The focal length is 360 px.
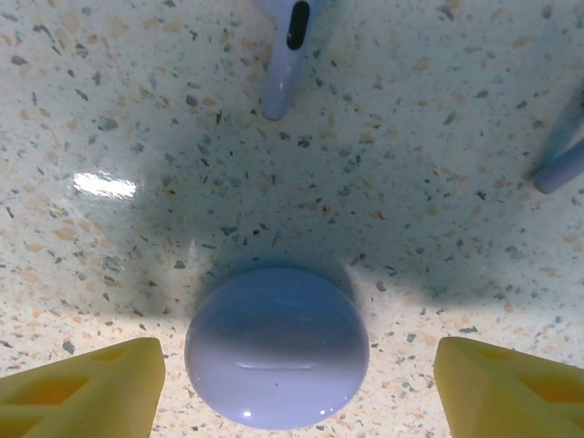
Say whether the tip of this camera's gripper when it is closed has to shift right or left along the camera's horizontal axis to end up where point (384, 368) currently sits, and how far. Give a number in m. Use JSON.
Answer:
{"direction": "right", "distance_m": 0.028}

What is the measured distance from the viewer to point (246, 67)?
0.076m

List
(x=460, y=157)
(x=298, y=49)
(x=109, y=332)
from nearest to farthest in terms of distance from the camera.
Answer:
1. (x=298, y=49)
2. (x=460, y=157)
3. (x=109, y=332)

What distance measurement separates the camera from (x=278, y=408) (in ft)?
0.312

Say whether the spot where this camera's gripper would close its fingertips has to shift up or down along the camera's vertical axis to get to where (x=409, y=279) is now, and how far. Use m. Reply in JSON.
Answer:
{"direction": "up", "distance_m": 0.019}

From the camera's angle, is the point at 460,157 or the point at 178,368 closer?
the point at 460,157

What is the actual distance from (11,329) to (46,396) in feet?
0.160

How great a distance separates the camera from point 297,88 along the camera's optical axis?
0.258 feet

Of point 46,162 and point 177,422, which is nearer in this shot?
point 46,162

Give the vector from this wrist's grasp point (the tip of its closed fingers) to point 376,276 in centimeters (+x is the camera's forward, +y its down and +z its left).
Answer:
(0.7, -2.0, -2.2)

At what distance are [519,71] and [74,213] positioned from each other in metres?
0.111

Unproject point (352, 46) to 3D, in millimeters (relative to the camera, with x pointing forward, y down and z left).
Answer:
(75, -37, -13)

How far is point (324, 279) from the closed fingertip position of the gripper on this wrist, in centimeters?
2.1

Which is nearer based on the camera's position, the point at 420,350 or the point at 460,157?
the point at 460,157

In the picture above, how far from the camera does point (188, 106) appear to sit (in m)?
0.080

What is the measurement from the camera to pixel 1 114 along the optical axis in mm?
80

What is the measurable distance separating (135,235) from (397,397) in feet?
0.327

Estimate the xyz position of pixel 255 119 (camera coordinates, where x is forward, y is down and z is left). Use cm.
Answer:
(8.1, -2.3, 0.8)

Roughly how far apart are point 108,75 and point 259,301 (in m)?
0.062

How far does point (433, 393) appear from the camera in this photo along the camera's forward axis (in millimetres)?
121

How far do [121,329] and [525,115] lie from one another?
0.122 m

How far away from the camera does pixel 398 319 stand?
0.107 metres

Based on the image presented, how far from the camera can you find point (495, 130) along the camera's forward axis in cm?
8.3

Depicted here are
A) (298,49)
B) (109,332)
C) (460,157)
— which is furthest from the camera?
(109,332)

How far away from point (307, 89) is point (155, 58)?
1.30 inches

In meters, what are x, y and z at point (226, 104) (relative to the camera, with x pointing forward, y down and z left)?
(0.080, -0.026, 0.015)

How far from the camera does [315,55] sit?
76 mm
